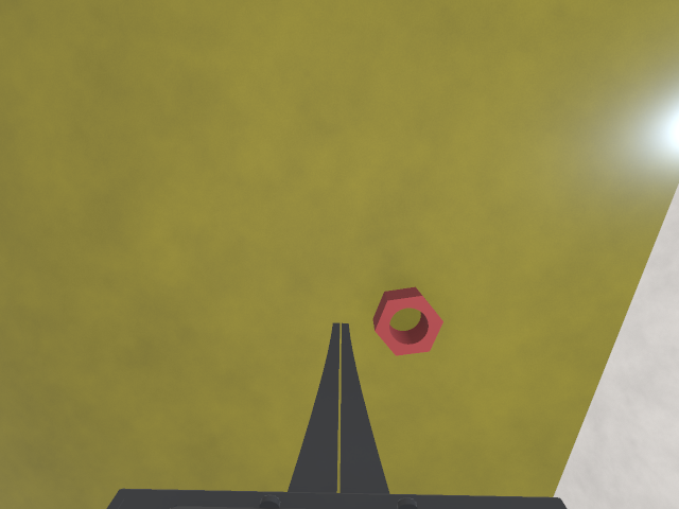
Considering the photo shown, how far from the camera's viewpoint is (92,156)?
0.192 m

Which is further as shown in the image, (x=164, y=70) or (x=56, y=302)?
(x=56, y=302)

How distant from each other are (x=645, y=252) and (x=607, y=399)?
1.833 feet

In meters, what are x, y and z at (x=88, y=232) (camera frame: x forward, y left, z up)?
(0.201, 0.184, 0.016)

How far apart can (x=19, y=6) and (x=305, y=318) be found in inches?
10.95

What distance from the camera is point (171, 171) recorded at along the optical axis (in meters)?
0.191

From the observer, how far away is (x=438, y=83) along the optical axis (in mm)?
173

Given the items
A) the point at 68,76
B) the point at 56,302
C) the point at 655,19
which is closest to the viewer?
the point at 655,19

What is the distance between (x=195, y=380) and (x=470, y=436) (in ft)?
0.713

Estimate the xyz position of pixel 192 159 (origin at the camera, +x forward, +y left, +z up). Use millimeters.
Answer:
(189, 101, 65)

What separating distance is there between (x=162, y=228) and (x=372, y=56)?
183 mm

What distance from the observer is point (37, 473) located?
9.44 inches

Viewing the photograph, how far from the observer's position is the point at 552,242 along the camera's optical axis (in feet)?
0.606

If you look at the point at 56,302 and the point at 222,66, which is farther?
the point at 56,302

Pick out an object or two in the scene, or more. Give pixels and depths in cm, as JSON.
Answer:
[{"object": "nut", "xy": [414, 335], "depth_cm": 18.9}]

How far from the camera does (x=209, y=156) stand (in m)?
0.188

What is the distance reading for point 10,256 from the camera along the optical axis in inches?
8.18

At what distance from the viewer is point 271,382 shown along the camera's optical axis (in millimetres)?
213
